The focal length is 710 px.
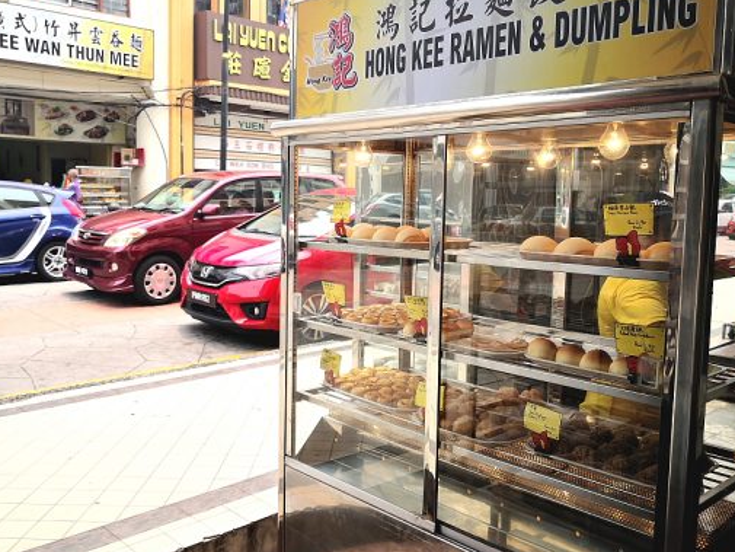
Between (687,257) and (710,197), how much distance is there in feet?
0.54

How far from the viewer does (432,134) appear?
2.52 metres

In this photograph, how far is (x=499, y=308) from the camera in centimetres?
337

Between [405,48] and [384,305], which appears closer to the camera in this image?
[405,48]

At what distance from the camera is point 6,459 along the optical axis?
4.39 metres

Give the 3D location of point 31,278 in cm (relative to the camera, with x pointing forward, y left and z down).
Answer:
(1187, 567, 5)

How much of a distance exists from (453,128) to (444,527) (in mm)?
1435

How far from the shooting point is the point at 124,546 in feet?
10.9

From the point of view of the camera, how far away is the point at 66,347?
24.7 feet

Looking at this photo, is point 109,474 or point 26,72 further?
point 26,72

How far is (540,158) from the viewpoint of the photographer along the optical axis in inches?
122

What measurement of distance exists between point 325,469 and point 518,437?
899 millimetres

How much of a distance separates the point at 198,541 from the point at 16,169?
18143 millimetres

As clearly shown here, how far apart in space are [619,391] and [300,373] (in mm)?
1511

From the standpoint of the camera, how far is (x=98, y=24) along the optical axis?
16.8 m

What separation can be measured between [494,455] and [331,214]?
4.53ft

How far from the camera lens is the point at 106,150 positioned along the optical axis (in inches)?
769

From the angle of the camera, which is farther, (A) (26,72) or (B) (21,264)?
(A) (26,72)

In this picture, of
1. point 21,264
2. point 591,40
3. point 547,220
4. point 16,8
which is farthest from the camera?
point 16,8

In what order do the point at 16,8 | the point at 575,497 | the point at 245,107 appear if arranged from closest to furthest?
1. the point at 575,497
2. the point at 16,8
3. the point at 245,107

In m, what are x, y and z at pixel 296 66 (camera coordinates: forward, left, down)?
(3.12, 0.32, -0.93)

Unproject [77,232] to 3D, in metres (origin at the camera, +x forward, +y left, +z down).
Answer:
(9.93, 4.09, -0.62)

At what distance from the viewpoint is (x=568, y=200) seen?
3.08 m
